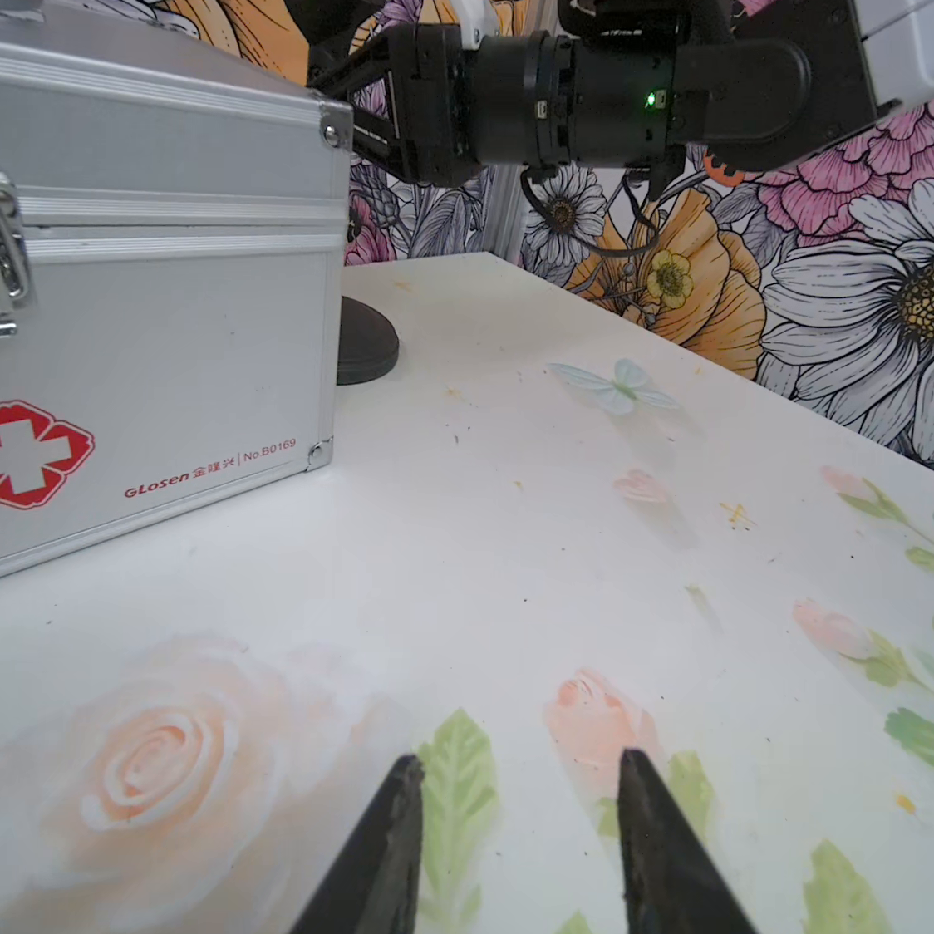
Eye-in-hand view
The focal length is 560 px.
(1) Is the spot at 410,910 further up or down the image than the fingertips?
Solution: down
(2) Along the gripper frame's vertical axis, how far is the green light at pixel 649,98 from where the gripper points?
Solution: up: 4.5 inches
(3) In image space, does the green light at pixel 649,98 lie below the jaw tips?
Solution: no
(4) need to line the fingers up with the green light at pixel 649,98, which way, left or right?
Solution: right
